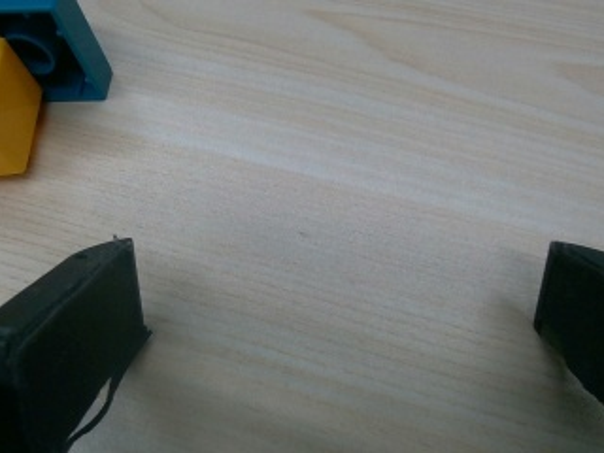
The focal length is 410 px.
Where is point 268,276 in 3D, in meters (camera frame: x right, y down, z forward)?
(-0.008, 0.012, 0.102)

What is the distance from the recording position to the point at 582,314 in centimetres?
7.3

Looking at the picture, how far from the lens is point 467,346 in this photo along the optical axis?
9.5 centimetres

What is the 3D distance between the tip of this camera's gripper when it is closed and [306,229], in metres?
0.01

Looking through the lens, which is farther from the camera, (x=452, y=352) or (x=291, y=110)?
(x=291, y=110)

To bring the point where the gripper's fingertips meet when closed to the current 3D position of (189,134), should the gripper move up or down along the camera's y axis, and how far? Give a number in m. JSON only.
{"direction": "up", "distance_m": 0.034}

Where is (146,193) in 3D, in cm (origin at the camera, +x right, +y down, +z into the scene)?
(-4.3, -0.9, 11.3)

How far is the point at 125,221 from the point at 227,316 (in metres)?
0.04

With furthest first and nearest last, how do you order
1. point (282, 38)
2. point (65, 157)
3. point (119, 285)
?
point (282, 38), point (65, 157), point (119, 285)

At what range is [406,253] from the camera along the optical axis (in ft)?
0.34

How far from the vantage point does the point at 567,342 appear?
77 millimetres

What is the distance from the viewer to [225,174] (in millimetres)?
116

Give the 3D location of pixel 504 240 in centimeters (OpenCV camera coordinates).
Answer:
(5.3, 0.4, 10.7)

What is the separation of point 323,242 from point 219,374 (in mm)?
40

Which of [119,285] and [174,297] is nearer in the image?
[119,285]

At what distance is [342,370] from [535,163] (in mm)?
82

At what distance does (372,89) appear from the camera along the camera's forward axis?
13.1 cm

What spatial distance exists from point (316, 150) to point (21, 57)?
0.289ft

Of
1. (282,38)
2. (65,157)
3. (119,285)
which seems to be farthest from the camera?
(282,38)

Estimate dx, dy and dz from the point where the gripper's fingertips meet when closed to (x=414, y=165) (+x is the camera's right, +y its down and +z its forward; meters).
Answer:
(0.024, -0.024, 0.005)

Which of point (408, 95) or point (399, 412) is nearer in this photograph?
point (399, 412)

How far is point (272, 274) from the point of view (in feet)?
0.34

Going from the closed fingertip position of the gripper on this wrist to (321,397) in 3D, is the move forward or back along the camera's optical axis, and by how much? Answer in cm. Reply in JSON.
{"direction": "back", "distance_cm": 2.3}

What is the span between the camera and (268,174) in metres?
0.12

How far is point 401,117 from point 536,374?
0.256 feet

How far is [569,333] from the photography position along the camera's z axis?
77mm

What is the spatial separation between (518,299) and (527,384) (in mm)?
20
